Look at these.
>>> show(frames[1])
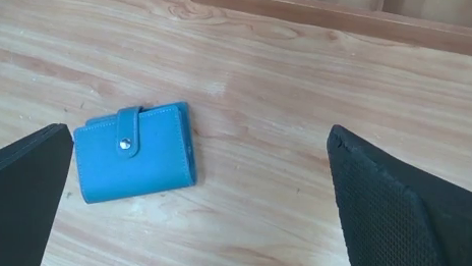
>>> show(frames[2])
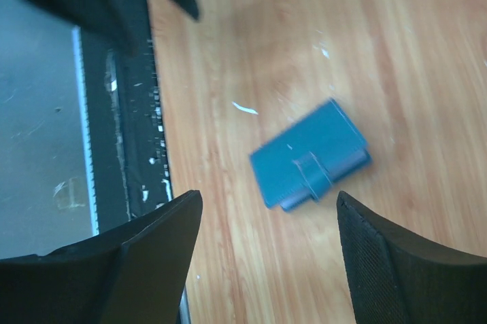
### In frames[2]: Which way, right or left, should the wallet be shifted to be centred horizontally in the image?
left

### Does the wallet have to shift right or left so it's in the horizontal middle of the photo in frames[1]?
right

